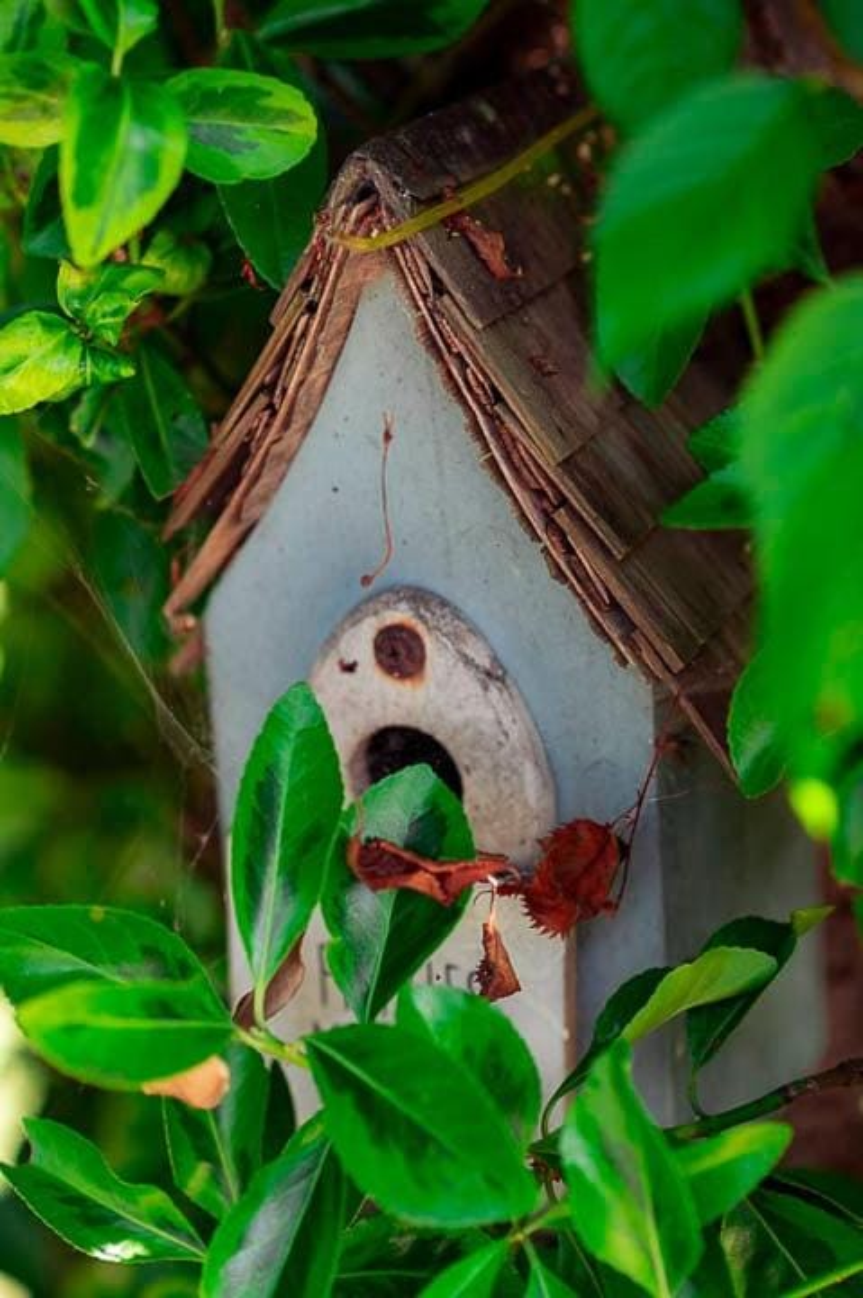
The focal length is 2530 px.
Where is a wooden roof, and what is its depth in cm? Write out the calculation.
Pixel: (501, 392)
Endpoints: (334, 186), (723, 754)
Apparent size = √((723 − 334)² + (754 − 186)²) = 688 px
True size ≈ 18.0 cm
Depth = focal length × true size ÷ apparent size = 2530 × 18.0 ÷ 688 = 66.2 cm
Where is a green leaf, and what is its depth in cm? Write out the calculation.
Pixel: (281, 831)
Endpoints: (260, 997), (303, 687)
Apparent size = √((303 − 260)² + (997 − 687)²) = 313 px
True size ≈ 7.4 cm
Depth = focal length × true size ÷ apparent size = 2530 × 7.4 ÷ 313 = 59.8 cm
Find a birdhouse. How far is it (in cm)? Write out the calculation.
Pixel: (492, 574)
Endpoints: (348, 163), (672, 1115)
Apparent size = √((672 − 348)² + (1115 − 163)²) = 1006 px
True size ≈ 27.0 cm
Depth = focal length × true size ÷ apparent size = 2530 × 27.0 ÷ 1006 = 67.9 cm
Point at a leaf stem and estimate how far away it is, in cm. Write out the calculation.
Pixel: (469, 190)
Endpoints: (352, 251), (597, 116)
Apparent size = √((597 − 352)² + (251 − 116)²) = 280 px
True size ≈ 7.4 cm
Depth = focal length × true size ÷ apparent size = 2530 × 7.4 ÷ 280 = 66.9 cm
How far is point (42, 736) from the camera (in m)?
0.853
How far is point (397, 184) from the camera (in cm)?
63.4
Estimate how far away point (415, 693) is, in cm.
68.9
